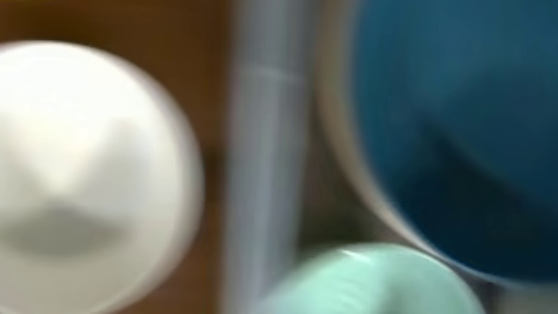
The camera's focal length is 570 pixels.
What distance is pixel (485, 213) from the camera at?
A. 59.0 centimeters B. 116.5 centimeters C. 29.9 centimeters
C. 29.9 centimeters
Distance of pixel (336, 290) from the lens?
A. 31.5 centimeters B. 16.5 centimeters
A. 31.5 centimeters
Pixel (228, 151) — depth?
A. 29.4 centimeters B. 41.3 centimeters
A. 29.4 centimeters
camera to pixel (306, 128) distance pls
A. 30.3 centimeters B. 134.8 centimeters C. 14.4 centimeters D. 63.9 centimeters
A. 30.3 centimeters
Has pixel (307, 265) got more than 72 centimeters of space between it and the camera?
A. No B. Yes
A. No
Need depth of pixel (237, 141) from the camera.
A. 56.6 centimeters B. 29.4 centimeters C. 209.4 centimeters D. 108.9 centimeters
B. 29.4 centimeters
